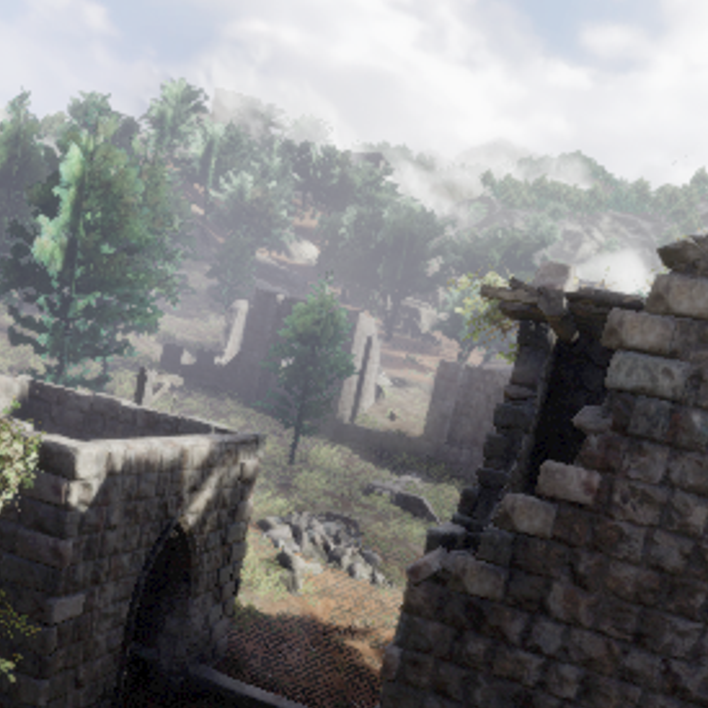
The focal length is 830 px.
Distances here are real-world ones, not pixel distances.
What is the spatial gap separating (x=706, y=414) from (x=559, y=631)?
2.68m

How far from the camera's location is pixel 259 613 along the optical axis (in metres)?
19.3

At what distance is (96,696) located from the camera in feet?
39.7

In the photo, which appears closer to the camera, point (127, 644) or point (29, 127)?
point (127, 644)

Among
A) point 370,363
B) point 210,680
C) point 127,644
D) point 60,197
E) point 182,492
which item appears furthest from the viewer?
point 370,363

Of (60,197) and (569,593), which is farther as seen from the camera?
(60,197)

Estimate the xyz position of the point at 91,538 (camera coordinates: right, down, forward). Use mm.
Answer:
(-3764, 2661, 11383)

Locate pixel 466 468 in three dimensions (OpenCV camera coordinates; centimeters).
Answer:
(594, 636, 4411)

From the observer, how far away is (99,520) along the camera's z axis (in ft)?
37.7

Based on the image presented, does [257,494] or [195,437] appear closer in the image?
[195,437]

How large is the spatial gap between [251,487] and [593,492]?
8.92 m

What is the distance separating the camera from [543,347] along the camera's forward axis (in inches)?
506

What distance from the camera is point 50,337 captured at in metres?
26.6

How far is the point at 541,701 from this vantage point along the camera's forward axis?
8613 mm

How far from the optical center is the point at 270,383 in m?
46.3

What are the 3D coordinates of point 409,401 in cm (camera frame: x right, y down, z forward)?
(386, 378, 5967)

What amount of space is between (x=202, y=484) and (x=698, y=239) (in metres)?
8.93

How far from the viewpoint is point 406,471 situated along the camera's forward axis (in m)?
42.3

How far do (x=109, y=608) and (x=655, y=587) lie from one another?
26.1 ft

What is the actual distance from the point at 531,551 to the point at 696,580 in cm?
165

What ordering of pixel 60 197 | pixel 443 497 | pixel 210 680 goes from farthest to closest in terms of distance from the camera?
pixel 443 497
pixel 60 197
pixel 210 680

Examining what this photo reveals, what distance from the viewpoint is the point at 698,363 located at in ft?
27.7

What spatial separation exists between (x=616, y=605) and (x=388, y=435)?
36.6 meters
